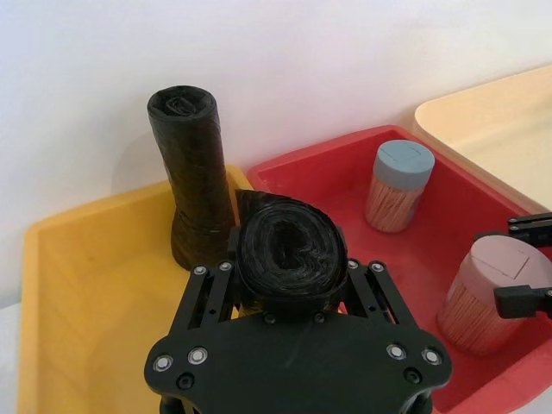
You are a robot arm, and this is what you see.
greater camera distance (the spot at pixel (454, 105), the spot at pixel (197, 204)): spot at pixel (454, 105)
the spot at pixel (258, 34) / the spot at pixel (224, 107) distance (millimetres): 62
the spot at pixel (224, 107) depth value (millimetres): 285
